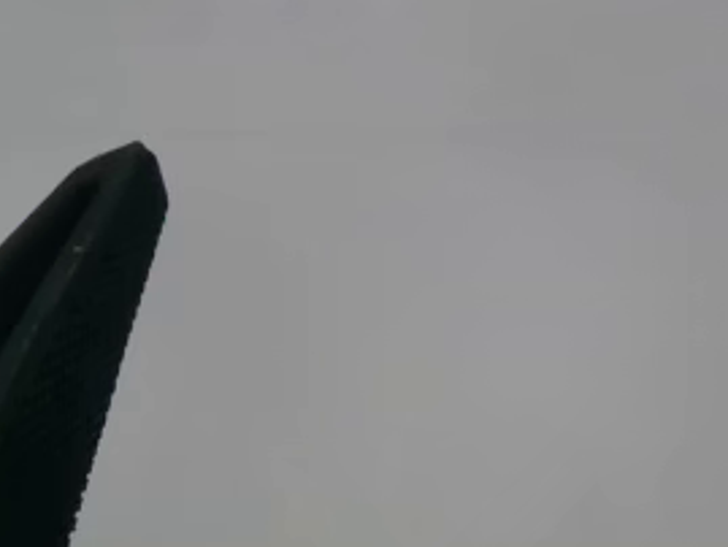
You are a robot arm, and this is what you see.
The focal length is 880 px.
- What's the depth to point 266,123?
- In camera coordinates, point 266,123 has a depth of 34.6 centimetres.
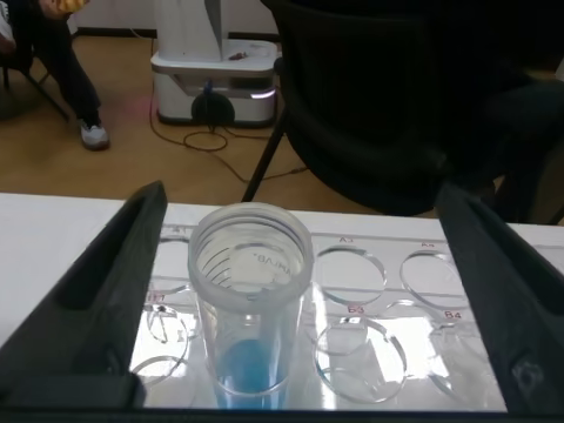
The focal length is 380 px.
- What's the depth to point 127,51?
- In camera coordinates, point 127,51 has a depth of 255.5 centimetres.
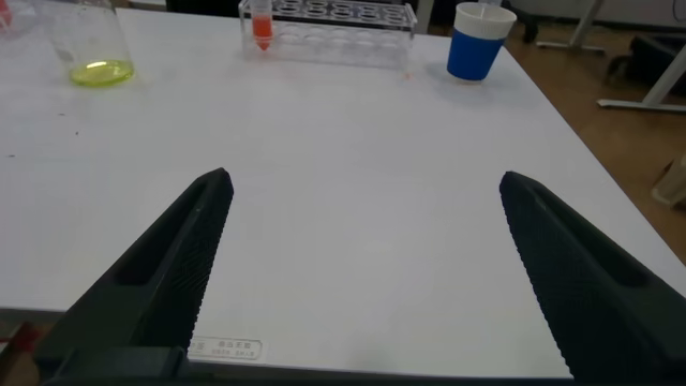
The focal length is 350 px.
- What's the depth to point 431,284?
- In camera coordinates, point 431,284 has a depth of 25.7 centimetres.
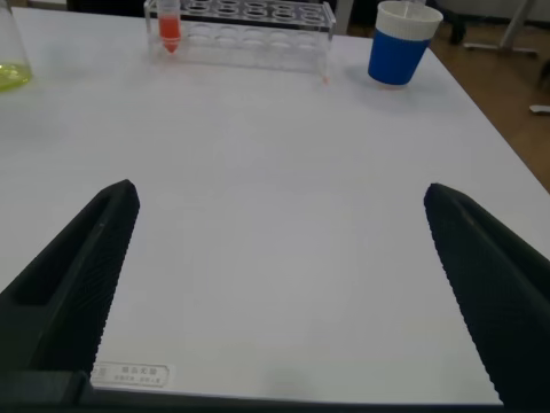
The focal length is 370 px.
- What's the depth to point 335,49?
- In camera coordinates, point 335,49 has a depth of 59.3 centimetres.
